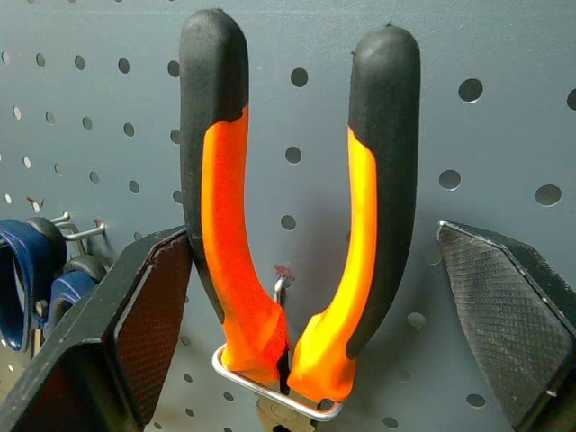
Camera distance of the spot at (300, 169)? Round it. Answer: around 0.12 m
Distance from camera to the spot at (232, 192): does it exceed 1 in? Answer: yes
